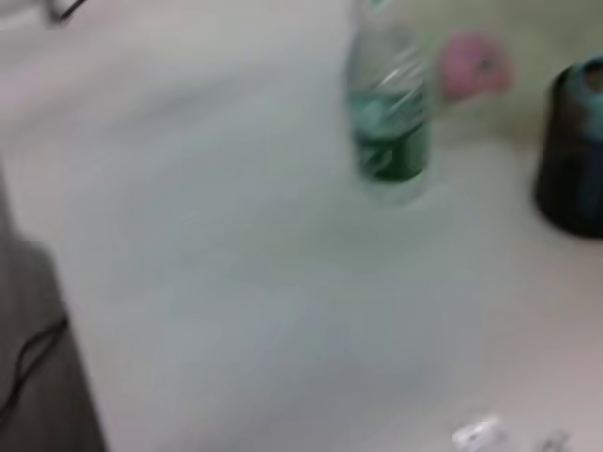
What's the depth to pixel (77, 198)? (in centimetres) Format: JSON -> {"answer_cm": 53.7}
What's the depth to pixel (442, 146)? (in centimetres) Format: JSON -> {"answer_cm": 50.1}
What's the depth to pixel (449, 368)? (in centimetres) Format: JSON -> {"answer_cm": 38.2}
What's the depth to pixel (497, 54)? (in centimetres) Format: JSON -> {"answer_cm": 49.5}
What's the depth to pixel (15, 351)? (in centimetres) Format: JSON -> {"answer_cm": 123.9}
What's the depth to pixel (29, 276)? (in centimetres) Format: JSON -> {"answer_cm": 134.4}
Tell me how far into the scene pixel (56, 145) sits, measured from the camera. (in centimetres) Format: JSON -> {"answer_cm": 58.9}
